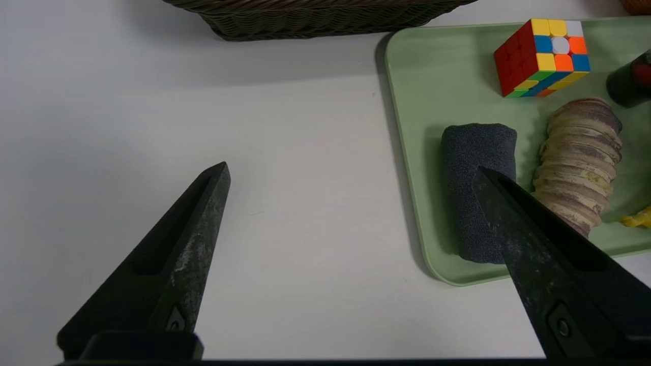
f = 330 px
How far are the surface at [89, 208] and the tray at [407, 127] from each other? around 30.7 cm
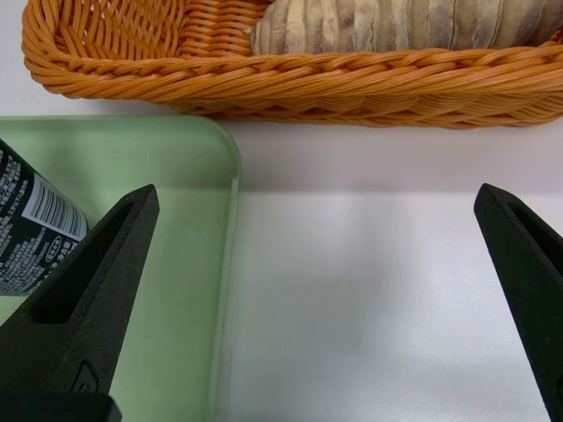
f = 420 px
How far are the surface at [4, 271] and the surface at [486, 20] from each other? around 22.7 cm
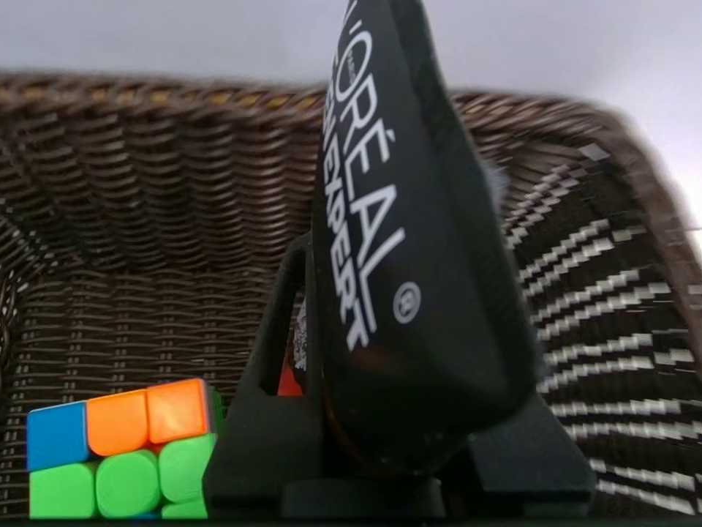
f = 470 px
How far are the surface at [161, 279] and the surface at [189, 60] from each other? around 11.4 cm
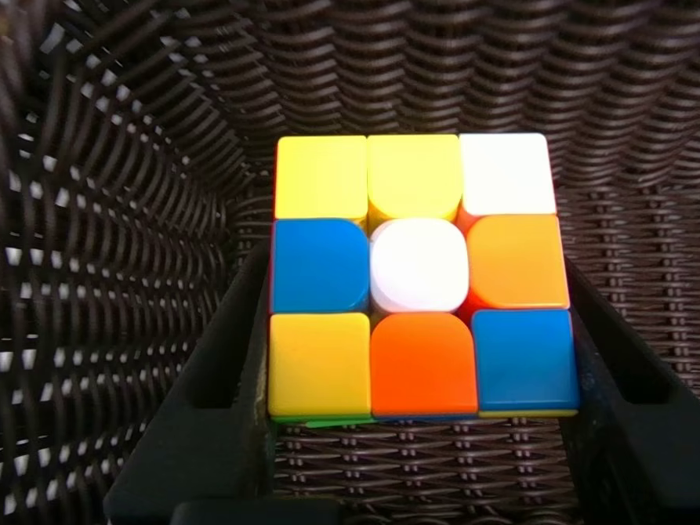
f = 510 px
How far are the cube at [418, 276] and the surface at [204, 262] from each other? around 12.1 cm
